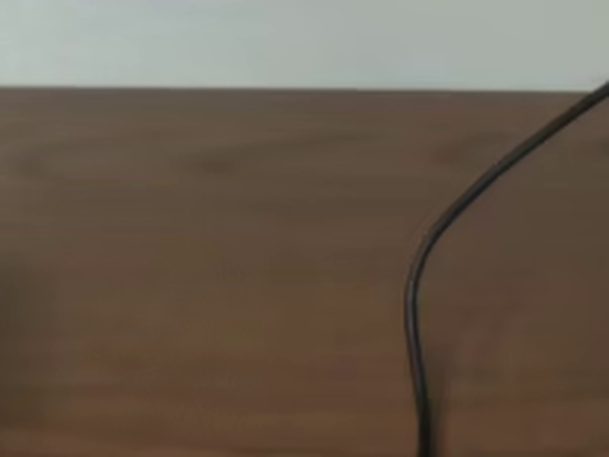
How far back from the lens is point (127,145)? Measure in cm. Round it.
About 56 cm
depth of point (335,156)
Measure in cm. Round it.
About 53 cm
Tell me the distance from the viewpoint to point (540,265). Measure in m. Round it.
About 0.43 m
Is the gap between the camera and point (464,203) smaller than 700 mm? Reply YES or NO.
YES
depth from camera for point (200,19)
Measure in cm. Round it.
About 61 cm
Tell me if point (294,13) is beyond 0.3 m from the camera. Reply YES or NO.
YES
